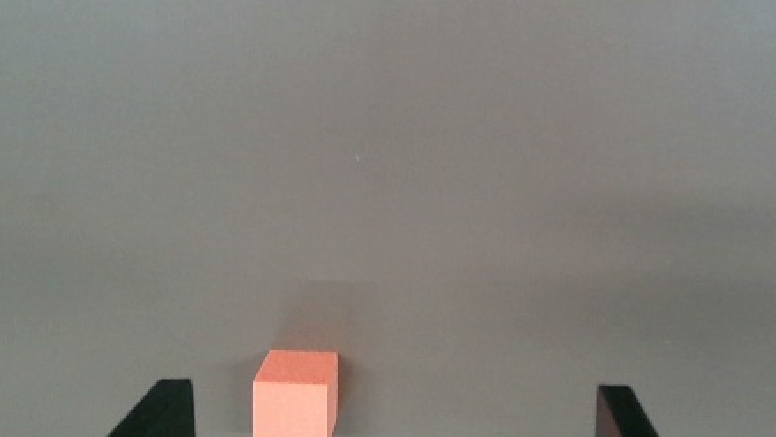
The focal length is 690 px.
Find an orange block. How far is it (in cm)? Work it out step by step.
Position in the image: (294, 384)
Edge pixels: (253, 402), (336, 402)
Apparent size = 336 - 253 = 83 px
Physical size ~ 6.6 cm
Depth = focal length * physical size / apparent size = 690 * 6.6 / 83 = 54.9 cm
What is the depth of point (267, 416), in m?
0.551
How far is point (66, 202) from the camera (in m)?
0.571
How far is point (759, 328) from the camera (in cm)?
60.8
